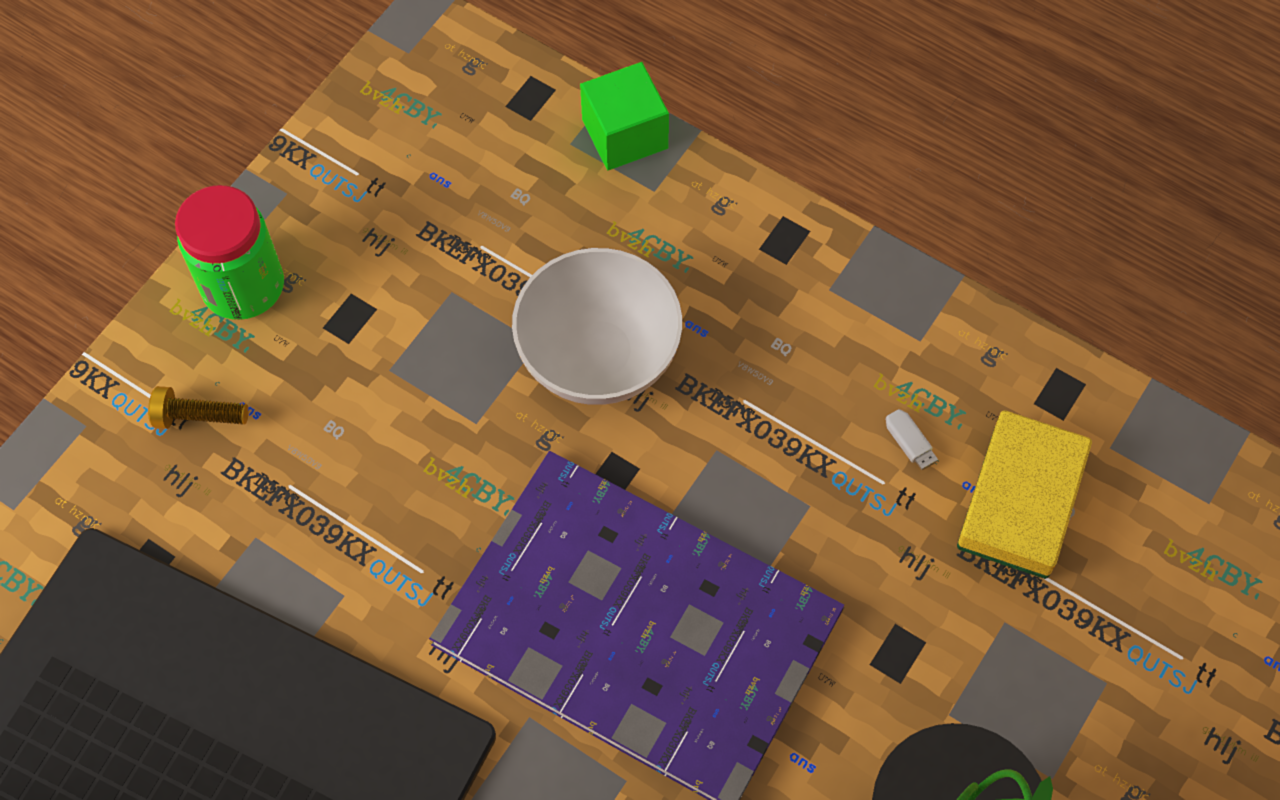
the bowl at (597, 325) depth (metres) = 1.38
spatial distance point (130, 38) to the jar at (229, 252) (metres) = 1.30
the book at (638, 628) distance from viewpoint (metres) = 1.26
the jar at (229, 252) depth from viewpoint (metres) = 1.30
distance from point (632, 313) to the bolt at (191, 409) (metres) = 0.33
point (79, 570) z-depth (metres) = 1.29
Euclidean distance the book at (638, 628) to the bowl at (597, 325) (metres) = 0.24
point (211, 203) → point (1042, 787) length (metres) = 0.72
